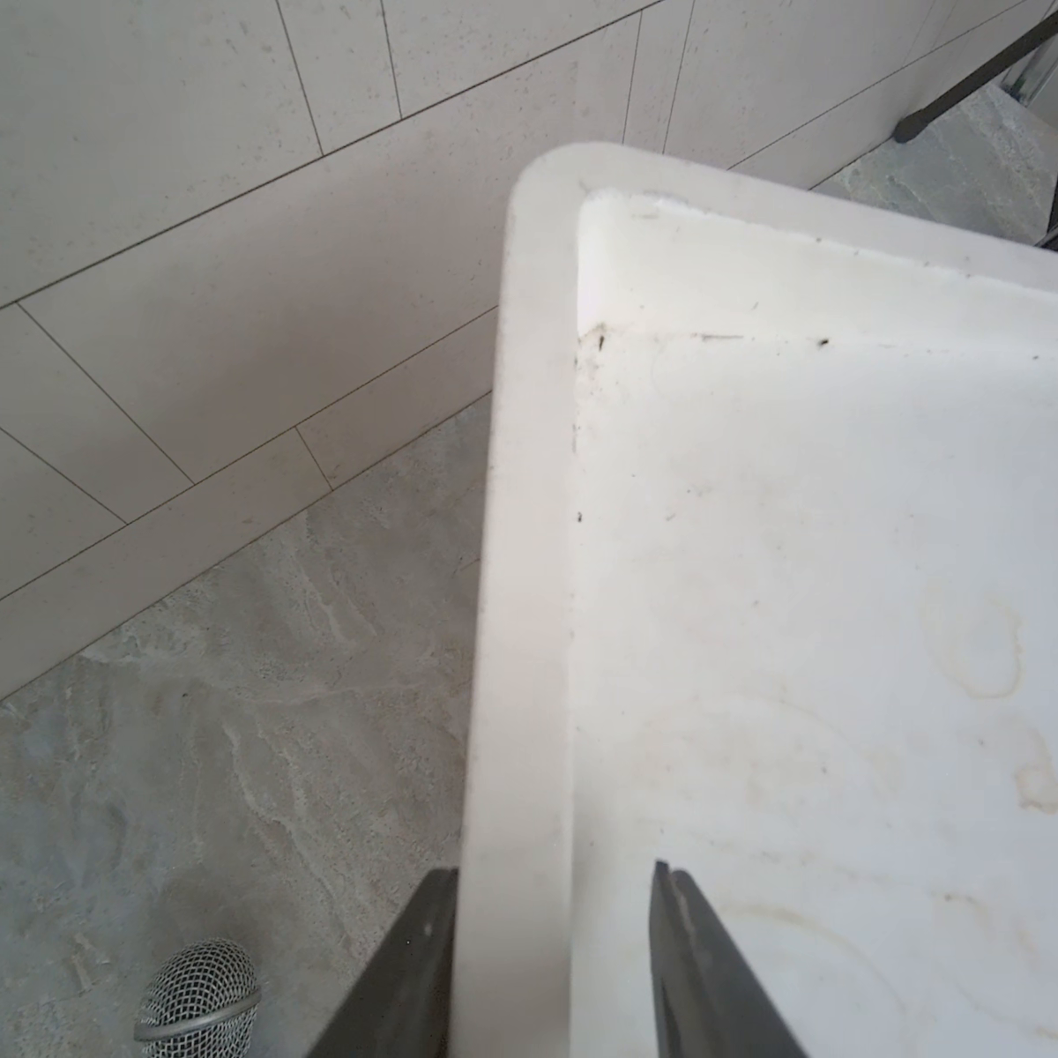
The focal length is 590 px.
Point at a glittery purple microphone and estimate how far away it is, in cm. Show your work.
Pixel: (201, 998)
Opposite edges: (145, 998), (260, 998)
Size in pixels = 260 - 145 = 115 px
Physical size ~ 4.8 cm
Distance = focal length * physical size / size in pixels = 590 * 4.8 / 115 = 24.6 cm
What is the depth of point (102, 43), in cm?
18.0
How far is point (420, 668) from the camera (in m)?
0.354
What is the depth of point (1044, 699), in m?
0.126
